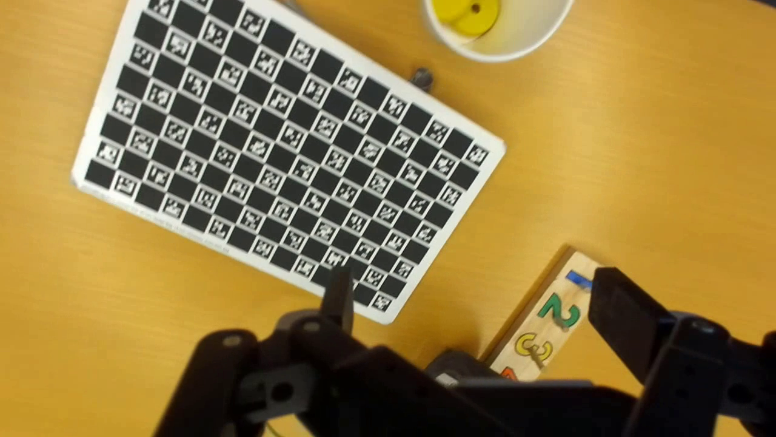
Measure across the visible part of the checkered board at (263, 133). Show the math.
True size ≈ 30.0 cm
Opposite edges: (107, 64), (458, 220)
Apparent size = √((458 - 107)² + (220 - 64)²) = 384 px
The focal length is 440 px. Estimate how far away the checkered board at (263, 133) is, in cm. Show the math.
Depth = focal length · true size / apparent size = 440 · 30.0 / 384 = 34.4 cm
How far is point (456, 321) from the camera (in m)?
0.443
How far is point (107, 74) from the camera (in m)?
0.333
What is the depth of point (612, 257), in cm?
43.6
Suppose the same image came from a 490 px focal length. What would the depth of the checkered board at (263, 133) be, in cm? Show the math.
Depth = focal length · true size / apparent size = 490 · 30.0 / 384 = 38.3 cm
